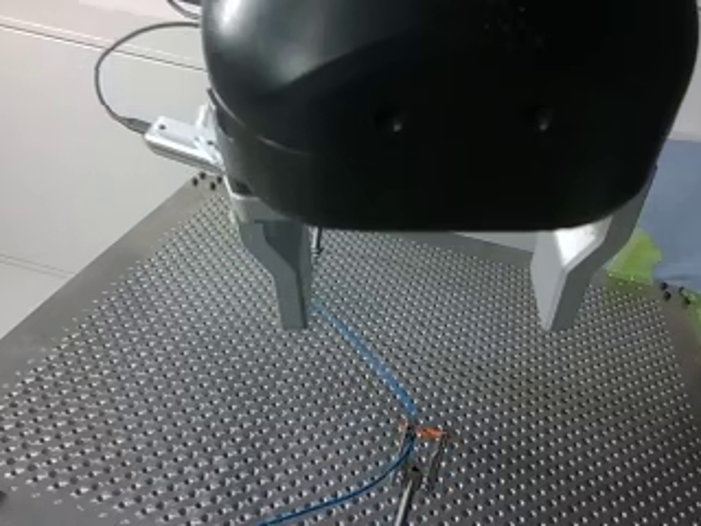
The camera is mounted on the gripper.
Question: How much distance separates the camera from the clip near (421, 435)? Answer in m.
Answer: Roughly 0.669 meters.

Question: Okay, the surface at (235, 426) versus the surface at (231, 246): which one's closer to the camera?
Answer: Closer: the surface at (235, 426)

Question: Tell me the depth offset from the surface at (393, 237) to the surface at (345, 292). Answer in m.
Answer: Approximately -0.153 meters.

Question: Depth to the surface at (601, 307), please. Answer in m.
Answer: I'd estimate 0.952 meters.

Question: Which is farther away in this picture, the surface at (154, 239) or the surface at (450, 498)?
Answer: Probably the surface at (154, 239).

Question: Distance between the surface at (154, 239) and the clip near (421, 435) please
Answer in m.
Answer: Looks like 0.485 meters.

